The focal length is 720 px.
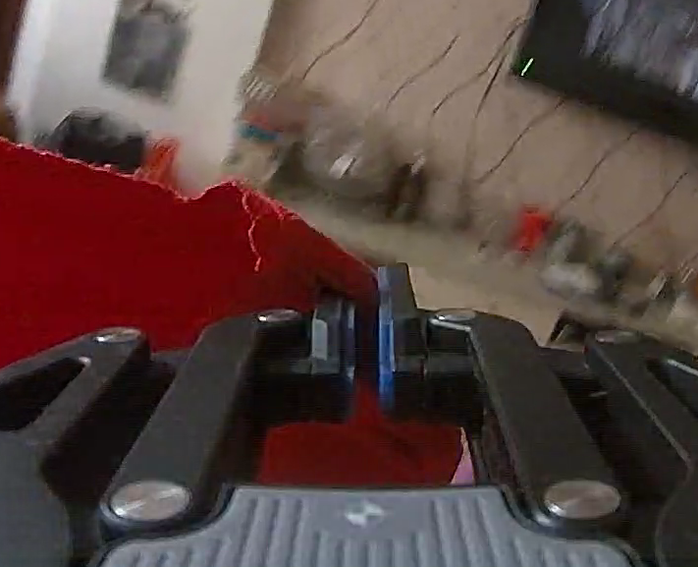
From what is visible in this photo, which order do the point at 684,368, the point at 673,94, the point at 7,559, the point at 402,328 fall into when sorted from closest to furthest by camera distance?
1. the point at 7,559
2. the point at 684,368
3. the point at 402,328
4. the point at 673,94

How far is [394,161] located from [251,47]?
534 millimetres

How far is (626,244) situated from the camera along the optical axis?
7.314 ft

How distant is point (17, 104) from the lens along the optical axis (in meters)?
2.210

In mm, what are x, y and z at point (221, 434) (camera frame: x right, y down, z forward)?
(-13, 16, 74)

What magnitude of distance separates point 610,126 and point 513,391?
2.196m

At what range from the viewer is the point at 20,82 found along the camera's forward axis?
7.199ft

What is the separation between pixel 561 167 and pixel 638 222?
1.062 ft

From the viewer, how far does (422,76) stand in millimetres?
2083

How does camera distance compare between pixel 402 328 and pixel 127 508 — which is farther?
pixel 402 328

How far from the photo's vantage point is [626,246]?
7.319 feet

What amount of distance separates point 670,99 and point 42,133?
1.953 meters

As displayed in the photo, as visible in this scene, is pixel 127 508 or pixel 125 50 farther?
pixel 125 50

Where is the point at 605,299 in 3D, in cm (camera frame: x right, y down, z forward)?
(73.1, 6.5, 203.0)

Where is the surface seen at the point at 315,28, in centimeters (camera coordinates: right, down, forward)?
(-10.1, -74.6, 206.2)

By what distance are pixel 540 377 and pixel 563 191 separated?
2207 millimetres

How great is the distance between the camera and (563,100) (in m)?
2.067

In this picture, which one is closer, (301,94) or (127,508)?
(127,508)

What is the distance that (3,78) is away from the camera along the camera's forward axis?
2312mm

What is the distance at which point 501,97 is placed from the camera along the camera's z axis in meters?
2.084

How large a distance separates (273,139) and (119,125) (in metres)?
0.502

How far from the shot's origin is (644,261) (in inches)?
87.78

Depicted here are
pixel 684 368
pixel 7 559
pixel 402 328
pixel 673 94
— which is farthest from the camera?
pixel 673 94
